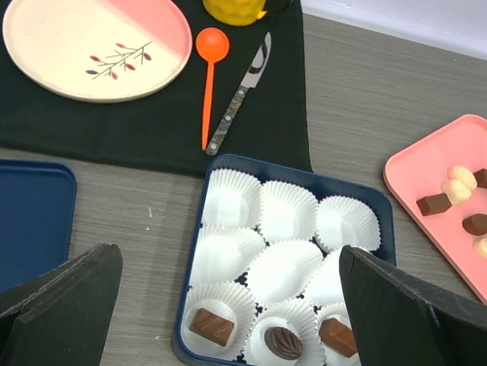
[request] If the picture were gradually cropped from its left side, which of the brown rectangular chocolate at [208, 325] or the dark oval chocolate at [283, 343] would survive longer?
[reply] the dark oval chocolate
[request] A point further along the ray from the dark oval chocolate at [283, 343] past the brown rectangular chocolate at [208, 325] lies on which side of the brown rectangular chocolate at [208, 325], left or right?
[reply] left
